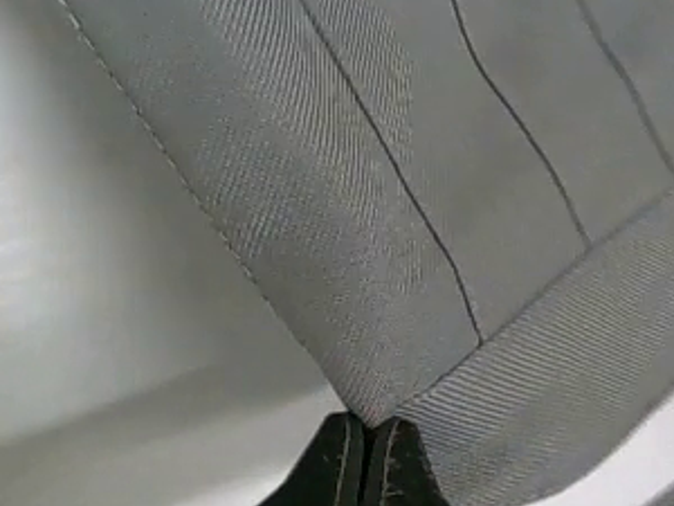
Prompt: Need depth of point (183,318) from the camera. (in centimetres)
Response: Around 20.3 centimeters.

Prompt: Where along the depth axis is point (643,174), counting from the camera, in centimetres?
Response: Around 24.3 centimeters.

Prompt: Depth reading at point (12,306), in centimetres?
Response: Around 17.9 centimeters.

Prompt: Point (576,176) vs point (41,106): how much deeper into the scene is the first, in centimetres?
Response: Around 5.4 centimeters.

